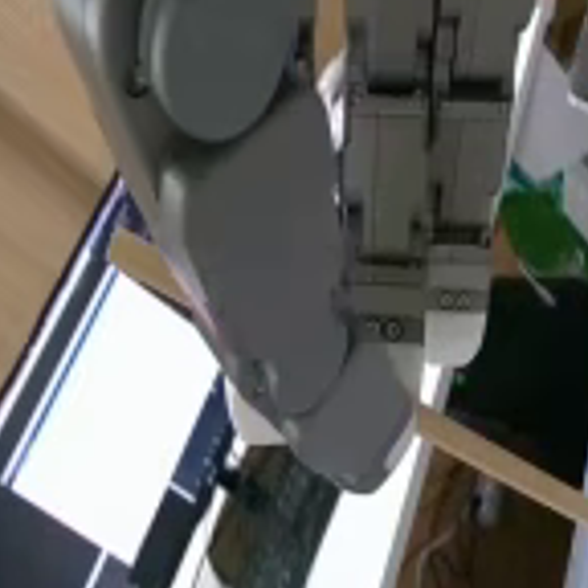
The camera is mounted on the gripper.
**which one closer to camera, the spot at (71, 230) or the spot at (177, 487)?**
spot at (177, 487)

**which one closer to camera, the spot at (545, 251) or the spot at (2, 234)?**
spot at (545, 251)

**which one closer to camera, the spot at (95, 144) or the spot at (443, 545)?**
spot at (443, 545)

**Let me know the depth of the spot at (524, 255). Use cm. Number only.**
137

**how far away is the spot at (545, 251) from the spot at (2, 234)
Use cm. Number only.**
213

